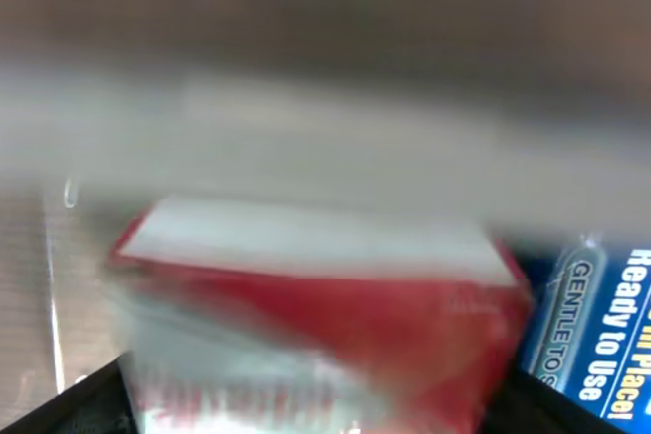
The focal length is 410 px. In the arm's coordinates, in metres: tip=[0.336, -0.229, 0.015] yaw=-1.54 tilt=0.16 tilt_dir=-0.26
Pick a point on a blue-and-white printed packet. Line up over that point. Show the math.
Blue-and-white printed packet: at (621, 324)
Where the gripper would land: (294, 368)
Offset right in the image: about 0.067 m
Offset up in the image: about 0.017 m
Image right, in the arm's axes = (cos(yaw), sin(yaw)) = (cos(-1.54), sin(-1.54)) = (0.031, -1.000)
Image up, in the arm's axes = (-sin(yaw), cos(yaw)) = (1.000, 0.031)
Move = offset right * image right + offset up * image up = 0.067 * (0.031, -1.000) + 0.017 * (1.000, 0.031) = (0.019, -0.066) m
Target = tip + move = (0.336, -0.229) + (0.019, -0.066) = (0.355, -0.295) m
Distance to move = sqrt(0.019^2 + (-0.066)^2) = 0.069 m
Lined up already (within 0.02 m)? 0.069 >= 0.02, so no
